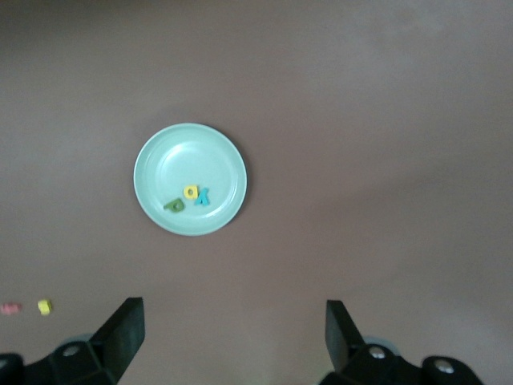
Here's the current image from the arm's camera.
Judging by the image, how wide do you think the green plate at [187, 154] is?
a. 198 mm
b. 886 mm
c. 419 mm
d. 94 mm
a
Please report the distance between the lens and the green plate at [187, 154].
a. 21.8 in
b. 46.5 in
a
